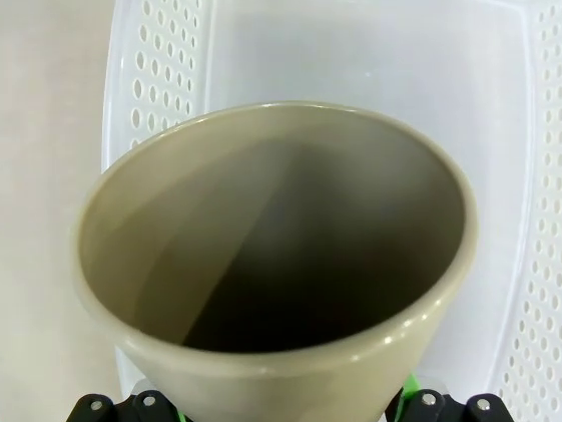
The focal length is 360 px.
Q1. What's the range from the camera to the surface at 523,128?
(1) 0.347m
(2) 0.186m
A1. 2

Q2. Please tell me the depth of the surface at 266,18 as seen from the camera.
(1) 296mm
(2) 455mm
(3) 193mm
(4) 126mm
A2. 3

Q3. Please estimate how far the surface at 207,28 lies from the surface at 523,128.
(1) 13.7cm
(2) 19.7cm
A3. 2

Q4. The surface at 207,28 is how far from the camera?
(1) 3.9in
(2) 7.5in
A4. 2

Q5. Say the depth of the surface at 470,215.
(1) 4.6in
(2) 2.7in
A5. 2

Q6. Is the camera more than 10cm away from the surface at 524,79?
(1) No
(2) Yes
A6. 2

